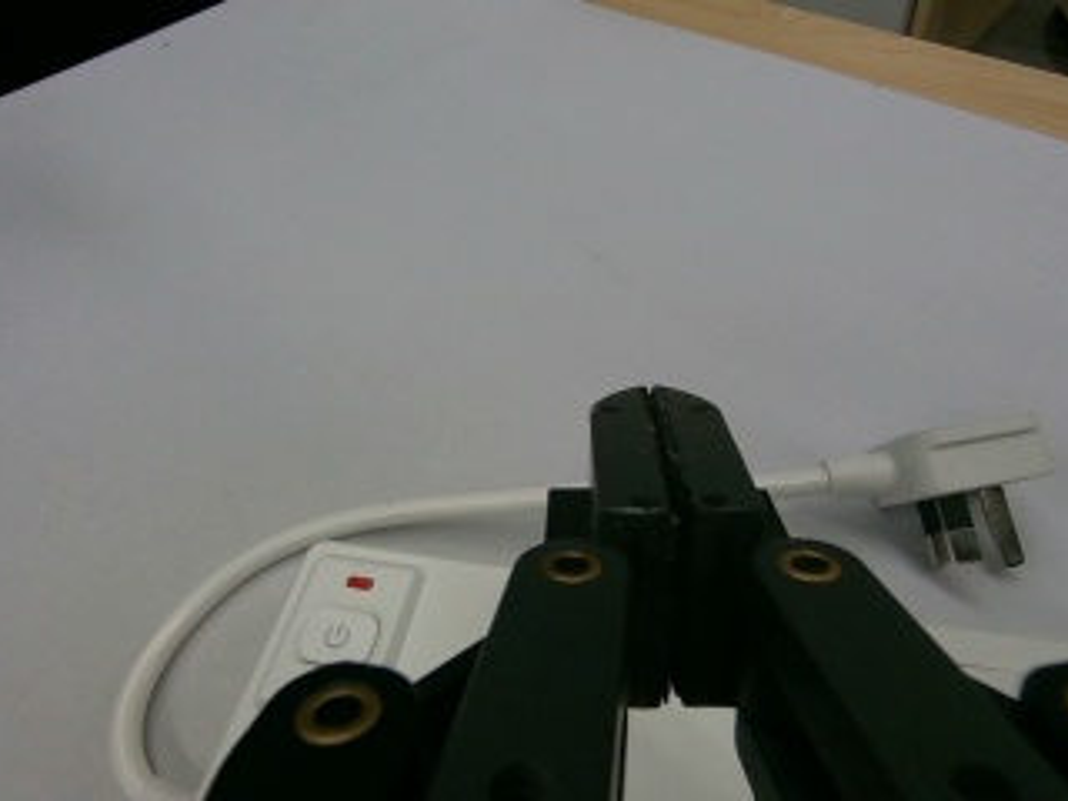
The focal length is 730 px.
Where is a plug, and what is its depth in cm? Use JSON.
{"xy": [959, 462], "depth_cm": 17.3}
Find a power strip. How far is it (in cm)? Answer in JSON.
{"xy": [382, 609], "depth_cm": 16.8}
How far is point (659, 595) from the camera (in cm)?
7.6
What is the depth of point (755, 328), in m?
0.249
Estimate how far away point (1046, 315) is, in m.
0.243
